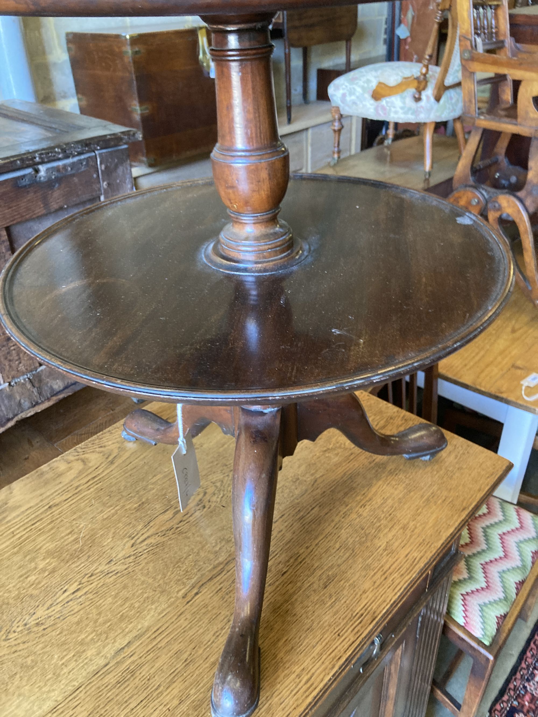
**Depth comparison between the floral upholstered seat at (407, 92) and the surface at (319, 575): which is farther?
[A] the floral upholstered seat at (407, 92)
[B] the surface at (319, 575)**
[A] the floral upholstered seat at (407, 92)

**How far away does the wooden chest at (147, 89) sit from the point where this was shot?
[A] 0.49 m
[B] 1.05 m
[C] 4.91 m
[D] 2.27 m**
[D] 2.27 m

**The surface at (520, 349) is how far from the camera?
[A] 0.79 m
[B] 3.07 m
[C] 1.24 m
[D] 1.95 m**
[D] 1.95 m

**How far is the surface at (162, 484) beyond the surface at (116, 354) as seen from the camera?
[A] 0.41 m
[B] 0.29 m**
[A] 0.41 m

